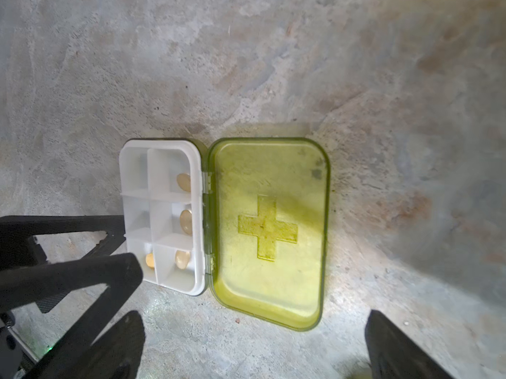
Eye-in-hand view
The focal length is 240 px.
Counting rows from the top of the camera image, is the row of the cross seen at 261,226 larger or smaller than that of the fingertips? Smaller
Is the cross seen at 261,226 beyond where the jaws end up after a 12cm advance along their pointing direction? Nope
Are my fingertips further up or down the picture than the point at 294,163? Down
